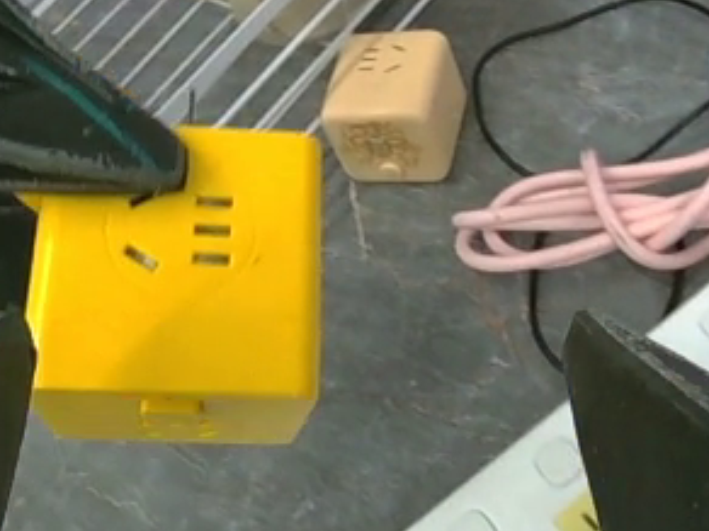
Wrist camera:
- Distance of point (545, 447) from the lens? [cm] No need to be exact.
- ~37 centimetres.
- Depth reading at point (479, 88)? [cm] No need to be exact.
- ~52 centimetres.
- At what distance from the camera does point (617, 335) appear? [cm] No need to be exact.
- ~13 centimetres.
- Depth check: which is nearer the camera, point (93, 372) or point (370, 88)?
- Point (93, 372).
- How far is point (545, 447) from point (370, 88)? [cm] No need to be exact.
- ~19 centimetres.
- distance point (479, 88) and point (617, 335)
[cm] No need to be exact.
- ~40 centimetres.
